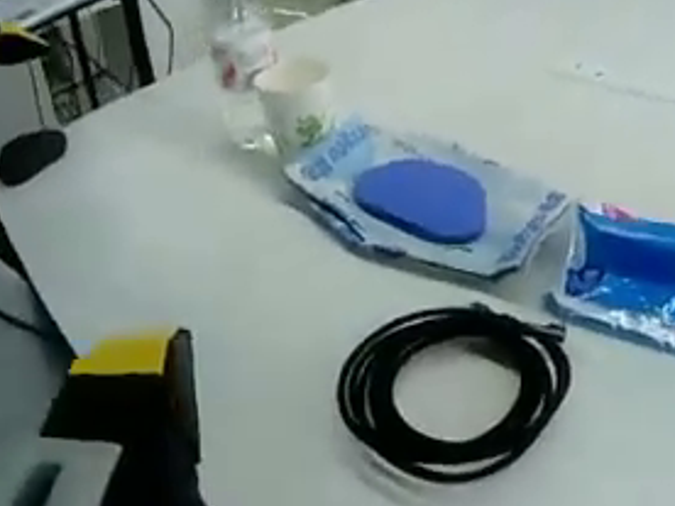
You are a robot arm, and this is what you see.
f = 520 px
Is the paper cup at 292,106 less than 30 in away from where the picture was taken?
yep

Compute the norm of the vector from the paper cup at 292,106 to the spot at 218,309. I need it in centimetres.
17.7 cm

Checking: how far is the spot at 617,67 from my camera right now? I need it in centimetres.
55.0 cm

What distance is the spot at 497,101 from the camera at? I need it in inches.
20.4 in

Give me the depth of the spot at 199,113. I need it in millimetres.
586 mm

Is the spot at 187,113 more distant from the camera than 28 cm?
yep

